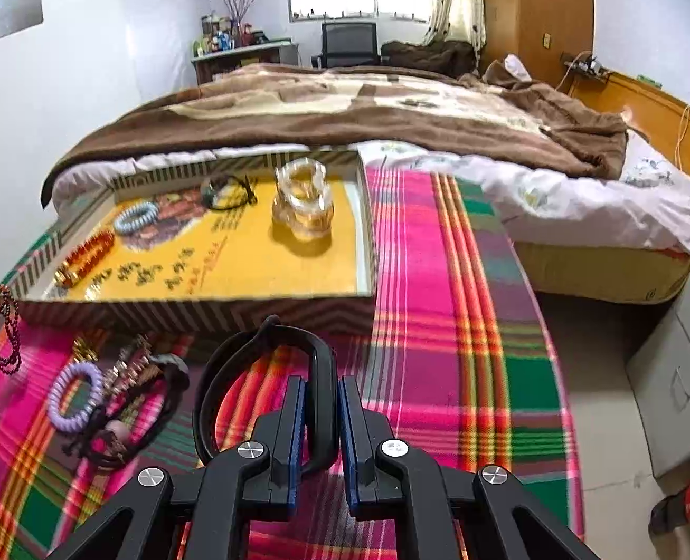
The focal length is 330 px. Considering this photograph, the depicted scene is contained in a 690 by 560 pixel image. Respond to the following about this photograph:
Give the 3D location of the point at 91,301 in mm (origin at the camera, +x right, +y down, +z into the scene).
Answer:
(-169, 11, 169)

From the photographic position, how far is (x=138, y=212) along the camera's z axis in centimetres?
31.4

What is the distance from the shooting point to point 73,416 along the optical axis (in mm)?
139

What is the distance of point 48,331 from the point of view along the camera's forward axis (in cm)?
18.9

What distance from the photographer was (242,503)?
0.055m

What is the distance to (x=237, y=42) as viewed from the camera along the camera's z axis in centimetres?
202.7

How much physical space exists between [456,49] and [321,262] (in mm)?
2475

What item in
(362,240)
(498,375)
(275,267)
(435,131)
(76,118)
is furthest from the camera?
(76,118)

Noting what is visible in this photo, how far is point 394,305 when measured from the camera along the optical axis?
0.702 ft

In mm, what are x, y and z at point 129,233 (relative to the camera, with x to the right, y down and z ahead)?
(-222, -53, 283)

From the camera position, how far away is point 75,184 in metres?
0.563

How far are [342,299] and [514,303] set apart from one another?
0.436ft

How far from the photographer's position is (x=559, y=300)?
87.1 cm

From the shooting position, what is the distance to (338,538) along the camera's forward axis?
10.9 centimetres

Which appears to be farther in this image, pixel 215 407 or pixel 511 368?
pixel 511 368

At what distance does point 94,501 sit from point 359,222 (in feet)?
0.946

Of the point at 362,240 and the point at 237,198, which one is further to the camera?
the point at 237,198

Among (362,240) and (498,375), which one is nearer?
(498,375)

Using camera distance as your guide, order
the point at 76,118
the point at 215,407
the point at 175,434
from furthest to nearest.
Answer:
the point at 76,118
the point at 175,434
the point at 215,407

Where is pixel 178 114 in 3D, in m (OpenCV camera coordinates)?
(-0.450, -0.476, 0.736)

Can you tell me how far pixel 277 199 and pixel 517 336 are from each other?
0.224 metres

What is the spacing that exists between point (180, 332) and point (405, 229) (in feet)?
0.655

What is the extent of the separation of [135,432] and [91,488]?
4.7 cm
